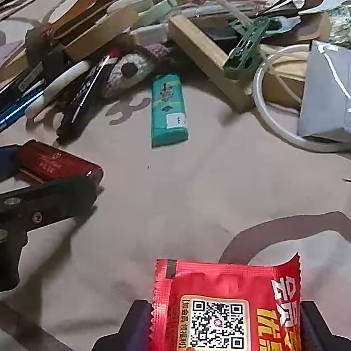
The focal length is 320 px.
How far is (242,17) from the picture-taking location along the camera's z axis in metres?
0.223

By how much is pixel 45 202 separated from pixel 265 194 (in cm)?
10.1

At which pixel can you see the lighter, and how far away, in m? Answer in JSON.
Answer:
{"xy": [60, 164], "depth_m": 0.173}

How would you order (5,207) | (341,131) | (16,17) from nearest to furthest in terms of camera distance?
(5,207), (341,131), (16,17)

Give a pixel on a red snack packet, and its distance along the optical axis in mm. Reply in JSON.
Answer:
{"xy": [227, 342], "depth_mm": 101}

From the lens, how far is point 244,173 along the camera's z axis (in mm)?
164

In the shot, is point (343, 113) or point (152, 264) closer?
point (152, 264)

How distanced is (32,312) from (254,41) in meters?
0.188

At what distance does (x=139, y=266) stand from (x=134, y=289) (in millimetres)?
12

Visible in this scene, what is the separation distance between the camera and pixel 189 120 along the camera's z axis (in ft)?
0.667

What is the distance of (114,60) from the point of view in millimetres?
236

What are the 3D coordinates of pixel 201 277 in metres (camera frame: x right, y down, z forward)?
(0.010, 0.039, 0.121)

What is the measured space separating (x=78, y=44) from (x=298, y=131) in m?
0.174

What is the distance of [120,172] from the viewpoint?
0.597 feet

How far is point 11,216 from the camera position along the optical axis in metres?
0.111

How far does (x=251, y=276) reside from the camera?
0.390 feet

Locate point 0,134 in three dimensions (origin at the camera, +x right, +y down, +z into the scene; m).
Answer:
(-0.147, -0.039, 0.244)

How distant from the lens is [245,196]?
0.504 feet

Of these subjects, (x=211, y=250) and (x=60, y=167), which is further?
(x=60, y=167)
